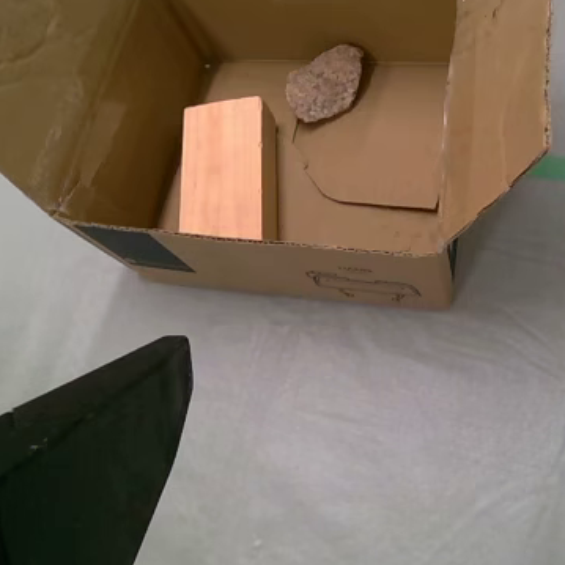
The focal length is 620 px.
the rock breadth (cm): 6.0
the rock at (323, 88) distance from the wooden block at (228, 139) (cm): 8.1
